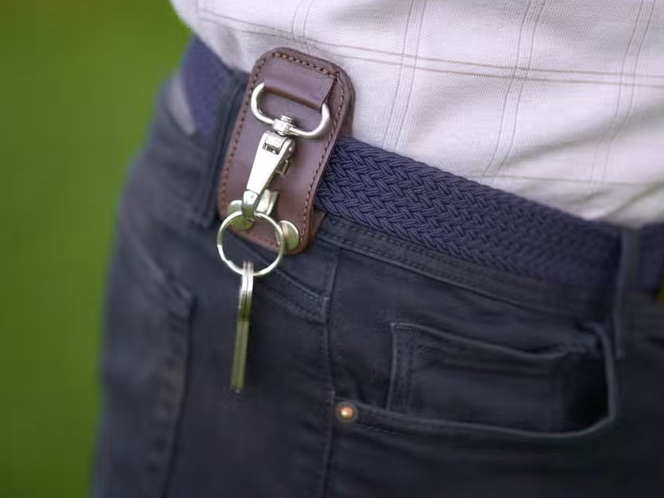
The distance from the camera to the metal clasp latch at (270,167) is 0.601 m.
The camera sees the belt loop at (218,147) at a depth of 0.631 m.
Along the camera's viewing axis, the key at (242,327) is 0.620 m out.
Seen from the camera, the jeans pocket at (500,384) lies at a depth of 0.623 m.
